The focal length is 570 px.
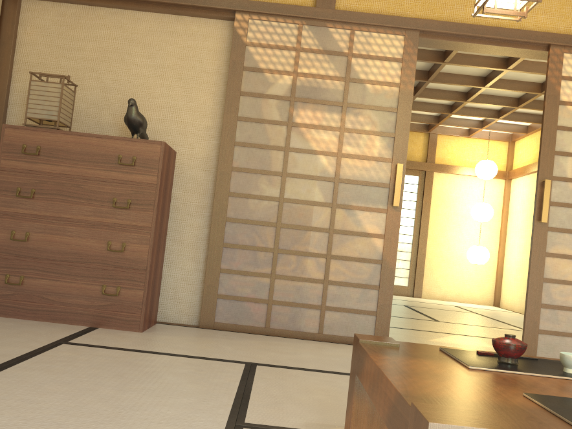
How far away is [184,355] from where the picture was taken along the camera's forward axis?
9.74 feet

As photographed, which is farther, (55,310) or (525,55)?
(525,55)

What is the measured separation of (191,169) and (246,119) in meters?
0.54

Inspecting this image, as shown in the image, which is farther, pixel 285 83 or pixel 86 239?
pixel 285 83

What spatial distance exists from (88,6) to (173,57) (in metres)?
0.73

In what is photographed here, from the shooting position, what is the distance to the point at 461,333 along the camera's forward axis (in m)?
5.33

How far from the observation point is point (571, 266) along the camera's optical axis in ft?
13.2

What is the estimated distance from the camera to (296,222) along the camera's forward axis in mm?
4042

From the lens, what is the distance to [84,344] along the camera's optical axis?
2.97m

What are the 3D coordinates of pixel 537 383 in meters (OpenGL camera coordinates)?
(0.64, -0.43, -1.47)

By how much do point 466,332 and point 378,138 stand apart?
2.38 meters

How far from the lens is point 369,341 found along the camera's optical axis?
183 cm

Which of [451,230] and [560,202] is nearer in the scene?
[560,202]

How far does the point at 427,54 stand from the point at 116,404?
564cm

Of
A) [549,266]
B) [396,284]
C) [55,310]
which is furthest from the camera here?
[396,284]

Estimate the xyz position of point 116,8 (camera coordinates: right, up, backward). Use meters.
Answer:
(-1.24, 1.51, -4.21)

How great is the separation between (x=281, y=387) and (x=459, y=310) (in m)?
6.18

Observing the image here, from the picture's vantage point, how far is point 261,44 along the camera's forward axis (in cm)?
411

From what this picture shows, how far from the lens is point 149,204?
3.55m

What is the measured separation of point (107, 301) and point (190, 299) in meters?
0.72

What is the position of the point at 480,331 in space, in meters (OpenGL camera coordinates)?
(1.92, -1.16, -5.67)

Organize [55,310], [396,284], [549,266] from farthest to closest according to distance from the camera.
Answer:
[396,284] → [549,266] → [55,310]

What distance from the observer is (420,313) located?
6.96m
